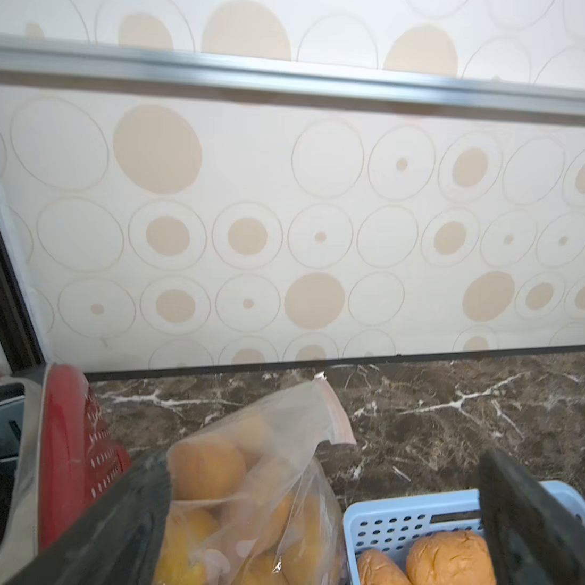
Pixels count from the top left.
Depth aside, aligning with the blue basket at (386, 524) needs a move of 61 millimeters to the right and 282 millimeters down.
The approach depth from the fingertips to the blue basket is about 142 millimeters.
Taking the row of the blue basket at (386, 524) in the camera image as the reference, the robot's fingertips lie above it.
